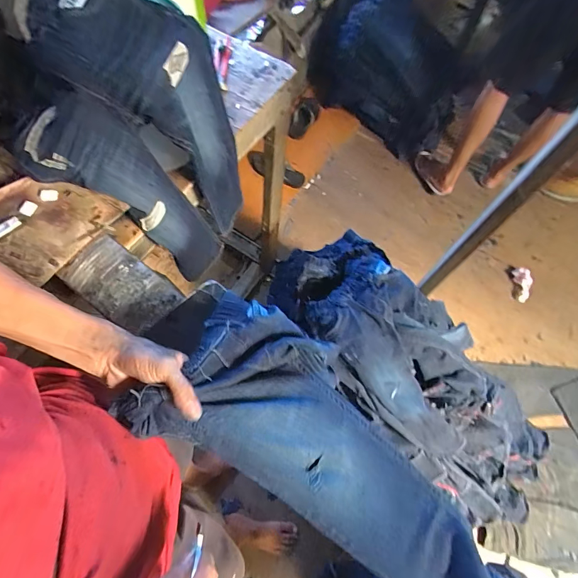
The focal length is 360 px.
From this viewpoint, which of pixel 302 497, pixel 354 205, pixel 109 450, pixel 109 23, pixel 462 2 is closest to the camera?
pixel 109 450

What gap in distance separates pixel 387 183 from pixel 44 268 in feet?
5.087

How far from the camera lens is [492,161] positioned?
190.0cm

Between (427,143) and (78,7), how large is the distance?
1.784 meters

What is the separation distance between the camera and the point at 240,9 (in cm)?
134.2

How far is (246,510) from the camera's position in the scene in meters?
1.207

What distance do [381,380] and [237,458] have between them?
0.625 metres

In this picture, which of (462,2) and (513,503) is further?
(462,2)

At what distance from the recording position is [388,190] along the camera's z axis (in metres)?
1.742

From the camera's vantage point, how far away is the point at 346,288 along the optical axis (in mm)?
993

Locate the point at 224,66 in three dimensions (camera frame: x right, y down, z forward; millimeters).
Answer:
(-144, -477, 803)

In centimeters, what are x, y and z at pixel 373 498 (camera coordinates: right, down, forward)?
(9.9, 25.1, 42.4)

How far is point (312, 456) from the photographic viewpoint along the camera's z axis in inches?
16.58

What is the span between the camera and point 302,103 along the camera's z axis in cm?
189.1

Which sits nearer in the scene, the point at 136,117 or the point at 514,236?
the point at 136,117

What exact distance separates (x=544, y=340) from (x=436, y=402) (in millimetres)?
875

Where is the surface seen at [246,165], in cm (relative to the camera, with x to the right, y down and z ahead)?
(-19.6, -53.6, 161.8)

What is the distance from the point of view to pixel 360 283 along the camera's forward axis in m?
0.974

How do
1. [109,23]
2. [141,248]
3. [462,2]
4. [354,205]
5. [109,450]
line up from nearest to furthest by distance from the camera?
[109,450], [109,23], [141,248], [354,205], [462,2]

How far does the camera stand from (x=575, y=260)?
1.745 m

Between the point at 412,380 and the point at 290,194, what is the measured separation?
3.462 feet

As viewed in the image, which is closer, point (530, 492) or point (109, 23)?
point (109, 23)

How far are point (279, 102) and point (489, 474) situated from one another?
1.251m
